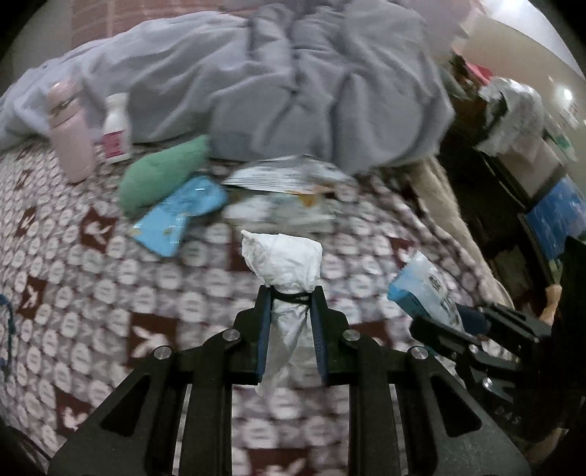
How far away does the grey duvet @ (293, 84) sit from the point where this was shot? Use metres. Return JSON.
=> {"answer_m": 0.231}
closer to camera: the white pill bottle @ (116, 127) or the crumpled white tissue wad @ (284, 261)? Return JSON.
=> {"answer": "crumpled white tissue wad"}
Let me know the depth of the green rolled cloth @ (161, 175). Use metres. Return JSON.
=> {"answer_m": 0.215}
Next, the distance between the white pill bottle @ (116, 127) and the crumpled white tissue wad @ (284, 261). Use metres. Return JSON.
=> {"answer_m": 0.324}
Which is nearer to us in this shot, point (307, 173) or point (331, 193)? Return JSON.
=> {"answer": "point (307, 173)"}
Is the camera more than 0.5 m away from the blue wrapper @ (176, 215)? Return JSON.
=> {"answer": false}
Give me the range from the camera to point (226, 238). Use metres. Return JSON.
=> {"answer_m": 0.232}
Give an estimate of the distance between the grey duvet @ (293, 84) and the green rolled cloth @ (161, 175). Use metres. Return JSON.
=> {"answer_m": 0.191}
